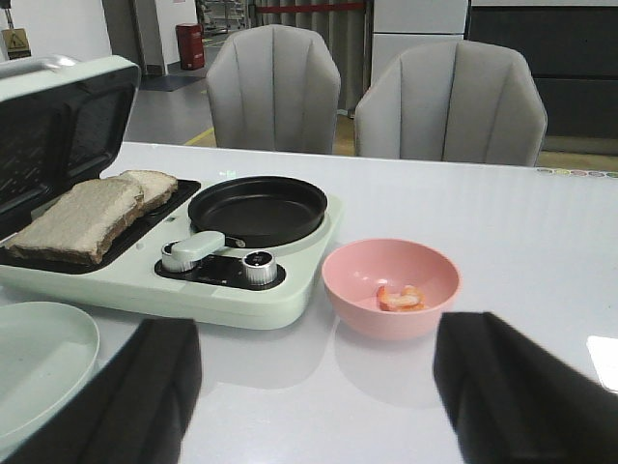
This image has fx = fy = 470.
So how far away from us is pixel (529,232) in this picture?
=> Relative to the camera, pixel (529,232) sits at a depth of 65.1 centimetres.
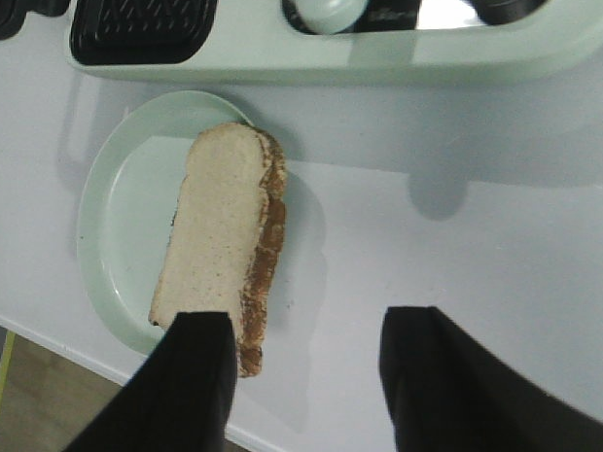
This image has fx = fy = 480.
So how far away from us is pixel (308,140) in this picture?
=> Relative to the camera, pixel (308,140) sits at a depth of 30.8 centimetres.
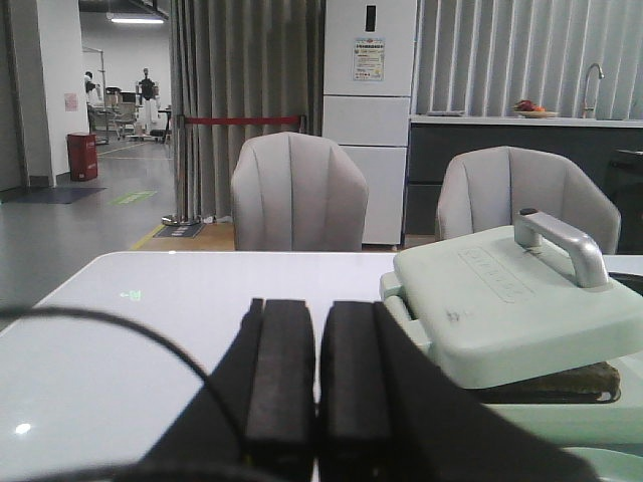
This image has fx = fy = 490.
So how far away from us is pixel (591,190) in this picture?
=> Relative to the camera, pixel (591,190) sits at a depth of 132.4 centimetres.
